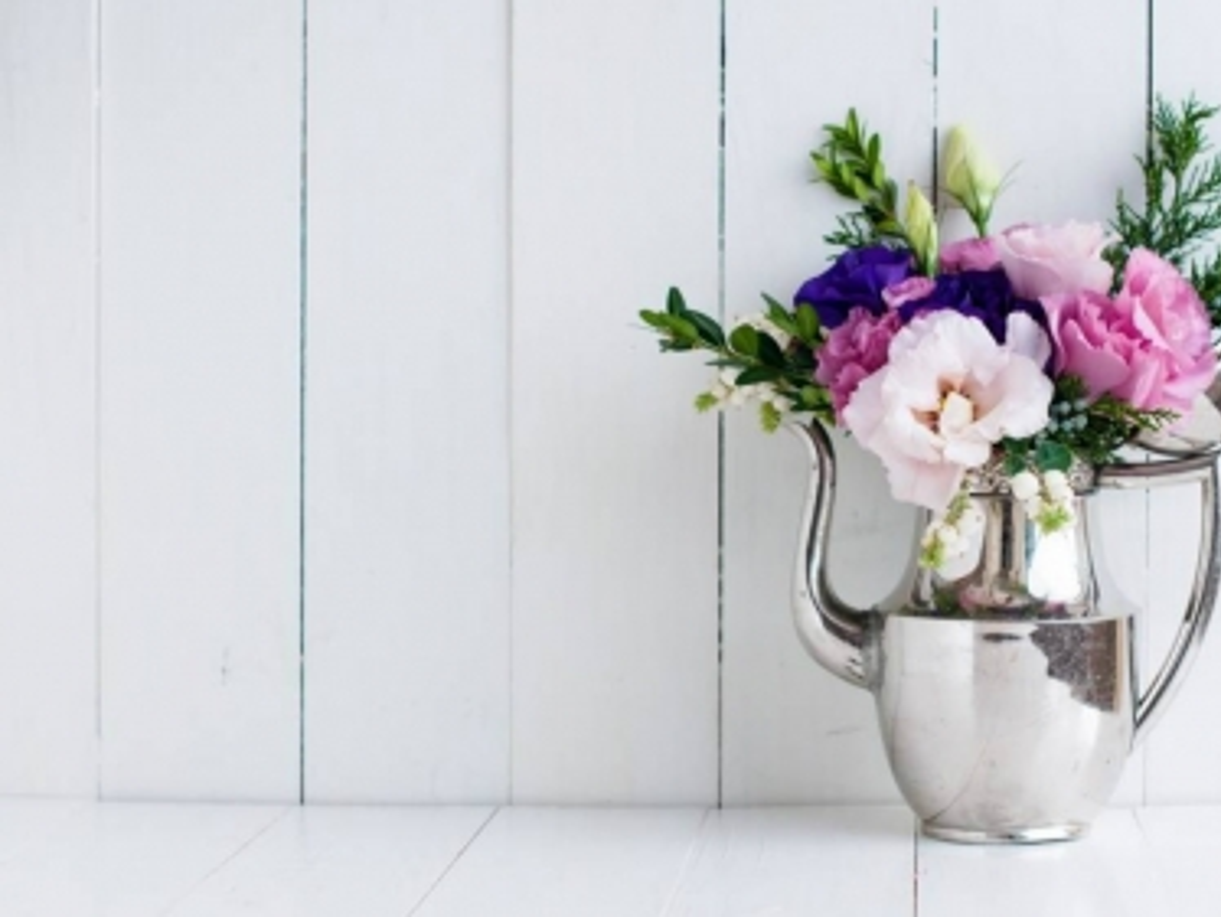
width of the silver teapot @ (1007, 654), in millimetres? 211 mm
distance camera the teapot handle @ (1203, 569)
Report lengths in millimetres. 1505 mm
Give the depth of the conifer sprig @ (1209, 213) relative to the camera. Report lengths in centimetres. 155.3 cm
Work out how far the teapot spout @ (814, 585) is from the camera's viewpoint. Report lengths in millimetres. 1503 mm
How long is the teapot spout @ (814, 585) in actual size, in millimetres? 116 mm
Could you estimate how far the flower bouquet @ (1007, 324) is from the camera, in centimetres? 141.5 cm
